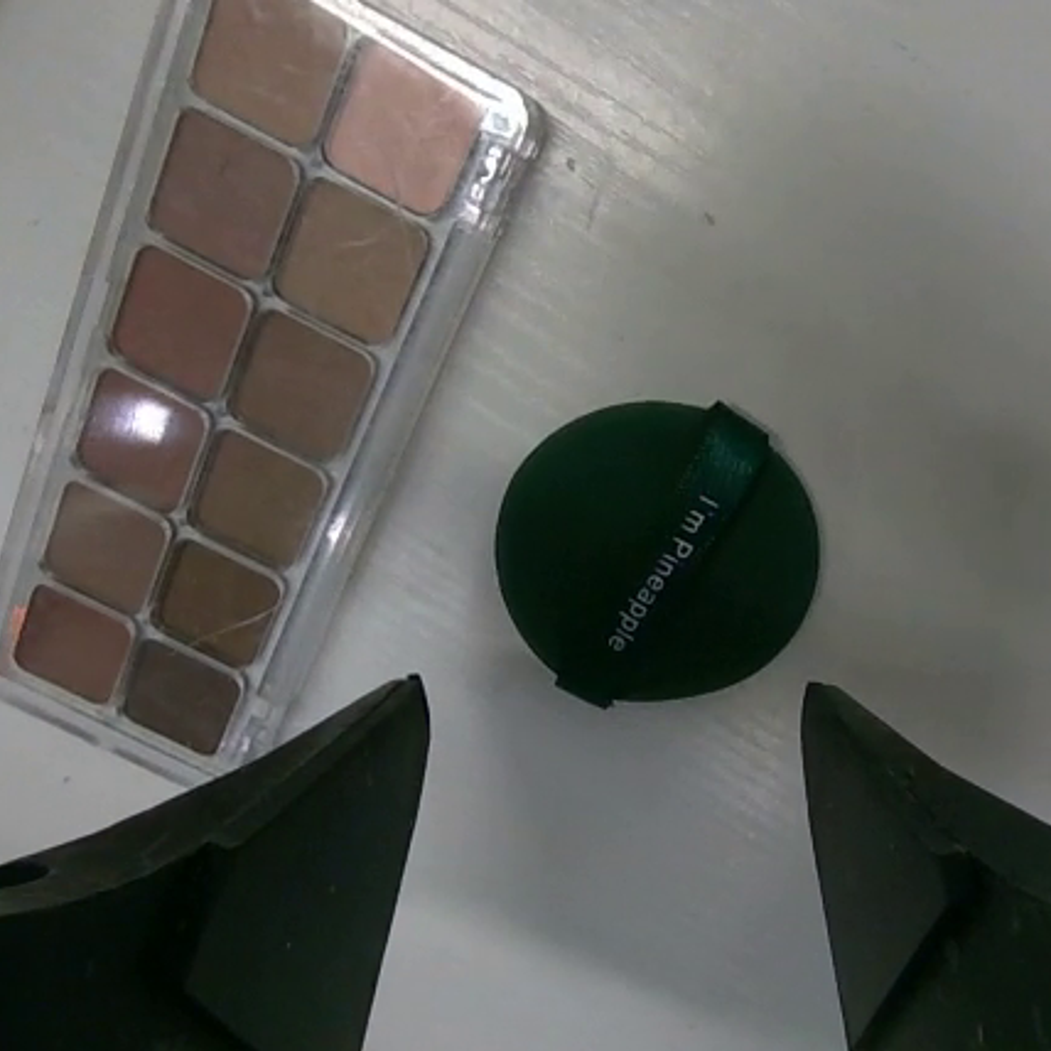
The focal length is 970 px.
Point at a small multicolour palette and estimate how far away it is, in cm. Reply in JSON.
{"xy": [318, 173], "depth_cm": 14.3}
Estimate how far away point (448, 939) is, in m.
0.192
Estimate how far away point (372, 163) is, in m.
0.142
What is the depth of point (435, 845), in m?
0.184
